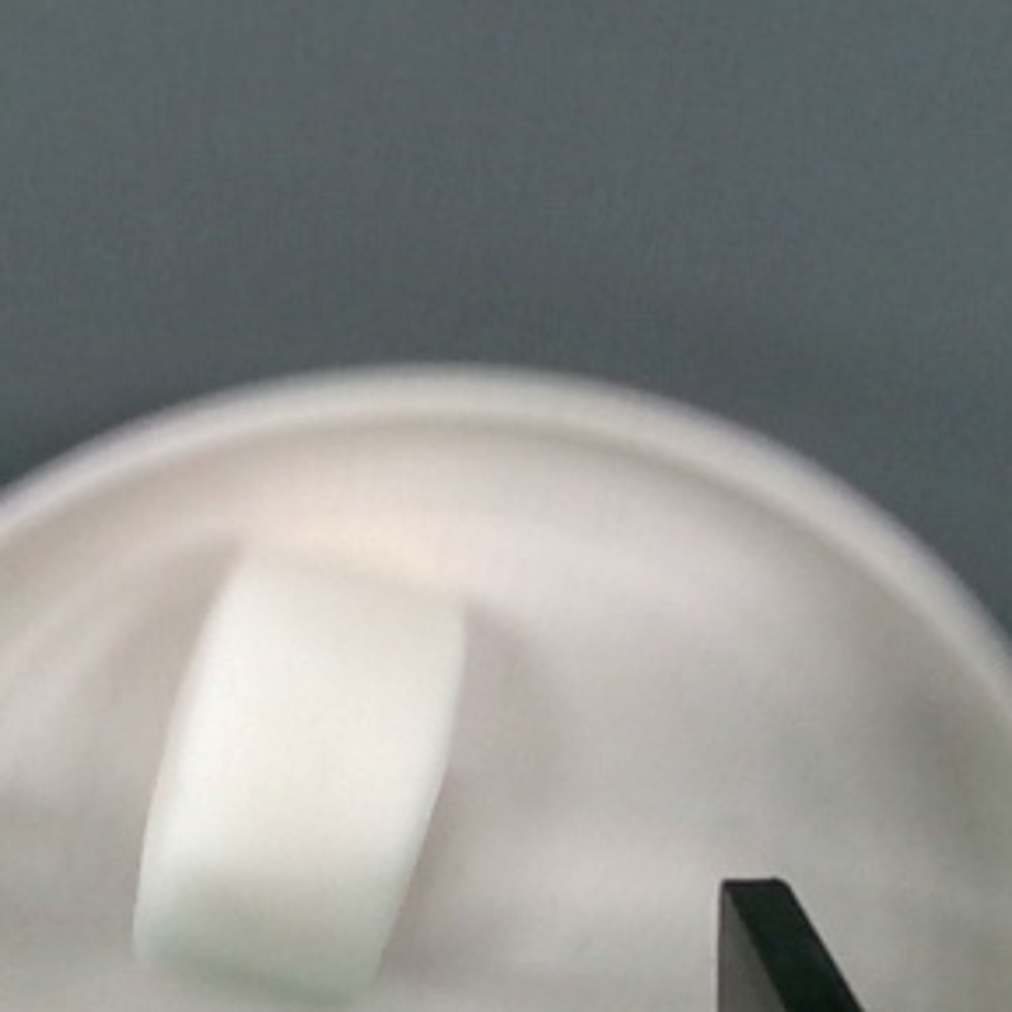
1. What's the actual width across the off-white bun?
0.039 m
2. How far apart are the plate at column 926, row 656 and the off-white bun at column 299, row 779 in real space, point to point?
0.089 m
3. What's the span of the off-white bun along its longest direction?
0.061 m
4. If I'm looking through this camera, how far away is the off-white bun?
0.185 m
